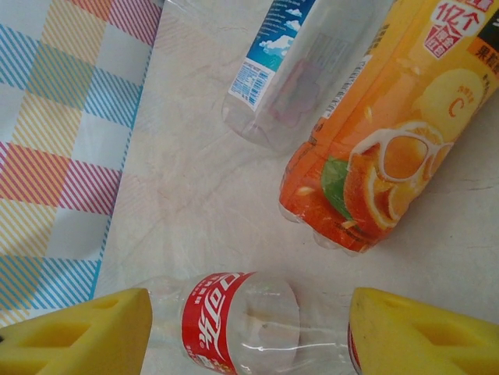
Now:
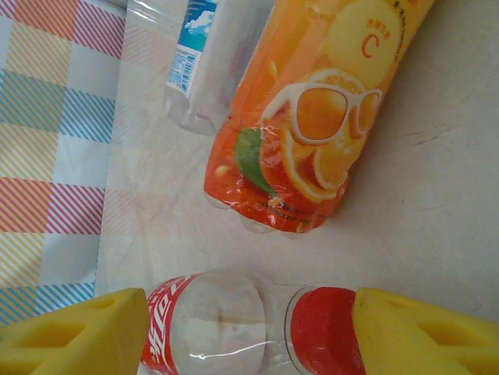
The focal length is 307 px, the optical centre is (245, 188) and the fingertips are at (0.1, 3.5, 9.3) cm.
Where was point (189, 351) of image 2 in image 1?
[243, 341]
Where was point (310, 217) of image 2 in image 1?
[373, 241]
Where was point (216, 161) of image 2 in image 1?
[299, 181]
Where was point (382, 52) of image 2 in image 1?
[463, 113]
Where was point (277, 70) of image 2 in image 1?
[371, 115]
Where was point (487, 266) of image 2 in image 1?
out of view
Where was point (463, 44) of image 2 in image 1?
out of view
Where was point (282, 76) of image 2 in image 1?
[376, 120]
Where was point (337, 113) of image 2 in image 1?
[417, 159]
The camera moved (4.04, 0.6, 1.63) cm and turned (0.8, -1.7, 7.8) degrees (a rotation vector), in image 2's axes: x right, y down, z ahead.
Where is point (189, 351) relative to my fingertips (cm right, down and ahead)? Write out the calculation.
In image 1: (243, 341)
Lens distortion: small
With the camera's turn undone = (243, 341) rotated by (-0.8, 1.7, -7.8) degrees = (273, 345)
Shift in x = 273 - 189 = 84 px
Pixels from centre = 273 - 245 = 28 px
Depth = (focal length · move right - pixels from centre · move ahead) / shift = (307 · 4.04 - 28 · 1.63) / 84 = (1240.28 - 45.64) / 84 = 1194.64 / 84 = 14.2 cm
Right of the camera = (x - centre x) · depth / focal length = (189 - 245) · 14.2 / 307 = -2.6 cm
Down from the camera = (y - centre y) · depth / focal length = (351 - 188) · 14.2 / 307 = 7.5 cm
Offset = (right, down, depth) - fingertips = (-2.6, 7.5, 14.2) - (0.1, 3.5, 9.3) = (-2.7, 4.0, 4.9) cm
Would the fingertips close on that exact spot? no
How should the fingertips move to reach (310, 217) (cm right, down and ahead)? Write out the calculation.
In image 1: (373, 241)
Lens distortion: small
With the camera's turn undone = (373, 241) rotated by (-0.8, 1.7, -7.8) degrees = (391, 227)
Shift in x = 391 - 310 = 81 px
Pixels from centre = 391 - 245 = 146 px
Depth = (focal length · move right - pixels from centre · move ahead) / shift = (307 · 4.04 - 146 · 1.63) / 81 = (1240.28 - 237.98) / 81 = 1002.3 / 81 = 12.4 cm
Right of the camera = (x - centre x) · depth / focal length = (310 - 245) · 12.4 / 307 = 2.6 cm
Down from the camera = (y - centre y) · depth / focal length = (217 - 188) · 12.4 / 307 = 1.2 cm
Offset = (right, down, depth) - fingertips = (2.6, 1.2, 12.4) - (0.1, 3.5, 9.3) = (2.5, -2.3, 3.1) cm
Would the fingertips close on that exact spot? no
